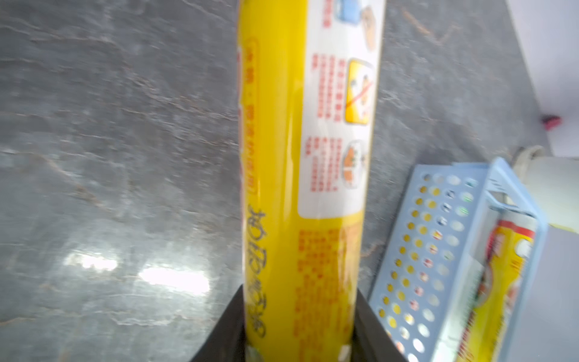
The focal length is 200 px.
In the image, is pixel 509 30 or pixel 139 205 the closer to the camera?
pixel 139 205

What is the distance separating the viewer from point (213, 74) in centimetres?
15.3

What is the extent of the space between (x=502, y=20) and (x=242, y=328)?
1.859 feet

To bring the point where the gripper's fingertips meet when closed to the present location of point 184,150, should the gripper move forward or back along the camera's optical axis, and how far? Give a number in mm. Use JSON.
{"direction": "forward", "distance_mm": 54}

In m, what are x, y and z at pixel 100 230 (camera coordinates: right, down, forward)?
(-0.124, 0.031, 0.132)

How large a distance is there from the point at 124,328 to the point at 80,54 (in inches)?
6.72

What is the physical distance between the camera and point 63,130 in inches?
4.66

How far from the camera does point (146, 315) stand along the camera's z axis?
150 millimetres

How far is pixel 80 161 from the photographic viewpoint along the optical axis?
123 millimetres

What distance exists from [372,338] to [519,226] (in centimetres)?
40.5

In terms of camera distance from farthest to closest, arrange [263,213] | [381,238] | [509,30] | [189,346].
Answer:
[509,30], [381,238], [189,346], [263,213]

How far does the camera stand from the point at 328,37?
0.162 feet

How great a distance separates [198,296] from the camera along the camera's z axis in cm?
16.6

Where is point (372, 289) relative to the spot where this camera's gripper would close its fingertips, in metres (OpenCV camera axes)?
(0.108, 0.086, 0.172)

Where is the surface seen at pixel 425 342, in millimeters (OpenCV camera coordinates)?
(132, 150, 197)

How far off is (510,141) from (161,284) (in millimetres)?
648

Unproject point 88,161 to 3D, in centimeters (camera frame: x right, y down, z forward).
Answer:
(-12.5, -1.0, 12.5)

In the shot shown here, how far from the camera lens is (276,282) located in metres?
0.06

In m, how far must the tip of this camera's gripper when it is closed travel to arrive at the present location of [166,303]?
0.12

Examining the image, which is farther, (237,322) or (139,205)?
(139,205)

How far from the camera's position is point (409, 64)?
254 mm

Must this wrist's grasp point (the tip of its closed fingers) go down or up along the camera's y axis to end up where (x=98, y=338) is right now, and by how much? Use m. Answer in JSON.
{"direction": "down", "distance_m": 0.052}

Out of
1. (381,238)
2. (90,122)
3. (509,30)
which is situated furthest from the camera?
(509,30)

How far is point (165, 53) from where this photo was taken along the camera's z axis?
0.14 metres

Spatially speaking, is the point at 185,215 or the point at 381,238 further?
the point at 381,238

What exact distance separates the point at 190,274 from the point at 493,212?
16.84 inches

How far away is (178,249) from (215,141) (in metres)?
0.08
